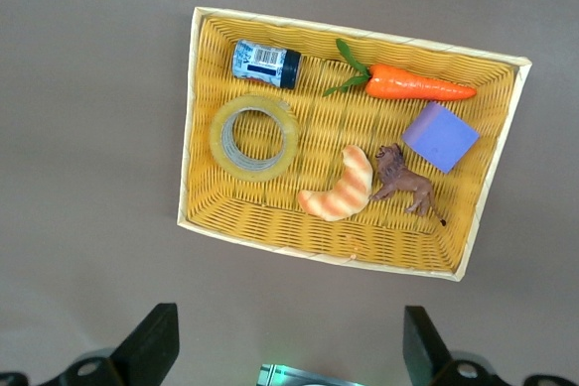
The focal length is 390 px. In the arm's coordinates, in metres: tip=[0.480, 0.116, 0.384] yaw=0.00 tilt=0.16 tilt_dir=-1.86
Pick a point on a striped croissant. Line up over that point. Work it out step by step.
Striped croissant: pixel (345, 200)
Going straight down, the gripper lands at: (321, 145)
Offset right in the image ≈ 0.032 m
Offset up in the image ≈ -0.066 m
Image right, in the arm's axes = (cos(yaw), sin(yaw)) = (cos(0.00), sin(0.00)) = (1.000, 0.000)
Image up, in the arm's axes = (-sin(yaw), cos(yaw)) = (0.000, 1.000)
Move = offset right × image right + offset up × image up = 0.032 × (1.000, 0.000) + (-0.066) × (0.000, 1.000) = (0.032, -0.066) m
New position = tip + move = (0.480, 0.116) + (0.032, -0.066) = (0.512, 0.050) m
Distance to move = √(0.032² + (-0.066)²) = 0.073 m
Lined up before the move (within 0.02 m)? 0.073 ≥ 0.02, so no
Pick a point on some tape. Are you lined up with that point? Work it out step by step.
Tape: pixel (248, 169)
Going straight down, the gripper lands at: (321, 145)
Offset right in the image ≈ -0.094 m
Offset up in the image ≈ -0.022 m
Image right, in the arm's axes = (cos(yaw), sin(yaw)) = (cos(0.00), sin(0.00)) = (1.000, 0.000)
Image up, in the arm's axes = (-sin(yaw), cos(yaw)) = (0.000, 1.000)
Move = offset right × image right + offset up × image up = -0.094 × (1.000, 0.000) + (-0.022) × (0.000, 1.000) = (-0.094, -0.022) m
New position = tip + move = (0.480, 0.116) + (-0.094, -0.022) = (0.386, 0.094) m
Distance to move = √((-0.094)² + (-0.022)²) = 0.097 m
Lined up (within 0.02 m)? 0.097 ≥ 0.02, so no
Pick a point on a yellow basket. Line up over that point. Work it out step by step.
Yellow basket: pixel (259, 215)
Going straight down, the gripper lands at: (321, 145)
Offset right in the image ≈ -0.087 m
Offset up in the image ≈ -0.097 m
Image right, in the arm's axes = (cos(yaw), sin(yaw)) = (cos(0.00), sin(0.00)) = (1.000, 0.000)
Image up, in the arm's axes = (-sin(yaw), cos(yaw)) = (0.000, 1.000)
Move = offset right × image right + offset up × image up = -0.087 × (1.000, 0.000) + (-0.097) × (0.000, 1.000) = (-0.087, -0.097) m
New position = tip + move = (0.480, 0.116) + (-0.087, -0.097) = (0.393, 0.019) m
Distance to move = √((-0.087)² + (-0.097)²) = 0.130 m
Lined up before the move (within 0.02 m)? 0.130 ≥ 0.02, so no
